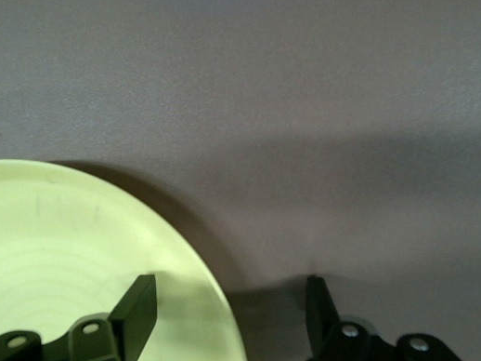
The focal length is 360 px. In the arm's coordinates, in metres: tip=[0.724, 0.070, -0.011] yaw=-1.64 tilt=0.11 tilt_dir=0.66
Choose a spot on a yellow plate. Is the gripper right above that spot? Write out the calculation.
Yellow plate: pixel (51, 253)
Going straight down, the gripper lands at: (234, 293)
Gap right in the picture ≈ -0.074 m
Gap up in the picture ≈ 0.023 m
Picture right, in the arm's axes = (cos(yaw), sin(yaw)) = (cos(-1.64), sin(-1.64)) = (-0.069, -0.998)
Picture up, in the arm's axes = (-sin(yaw), cos(yaw)) = (0.998, -0.069)
Move = gap right · picture right + gap up · picture up = -0.074 · (-0.069, -0.998) + 0.023 · (0.998, -0.069) = (0.028, 0.072) m
New position = tip + move = (0.724, 0.070) + (0.028, 0.072) = (0.752, 0.142) m
Distance to move = √(0.028² + 0.072²) = 0.077 m
Lined up (within 0.02 m)? 0.077 ≥ 0.02, so no
